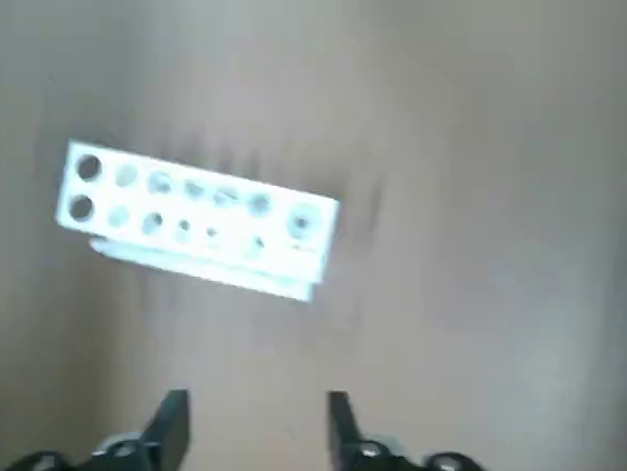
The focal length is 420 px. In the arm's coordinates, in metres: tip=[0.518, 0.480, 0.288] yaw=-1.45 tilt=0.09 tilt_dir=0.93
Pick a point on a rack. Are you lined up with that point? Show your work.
Rack: pixel (196, 220)
Where the gripper would land: (293, 300)
Error right in the image: about -0.077 m
Error up in the image: about 0.078 m
Image right, in the arm's axes = (cos(yaw), sin(yaw)) = (cos(-1.45), sin(-1.45)) = (0.121, -0.993)
Image up, in the arm's axes = (-sin(yaw), cos(yaw)) = (0.993, 0.121)
Move = error right * image right + error up * image up = -0.077 * (0.121, -0.993) + 0.078 * (0.993, 0.121) = (0.068, 0.086) m
New position = tip + move = (0.518, 0.480) + (0.068, 0.086) = (0.586, 0.566) m
Distance to move = sqrt(0.068^2 + 0.086^2) = 0.110 m
Lined up (within 0.02 m)? 0.110 >= 0.02, so no
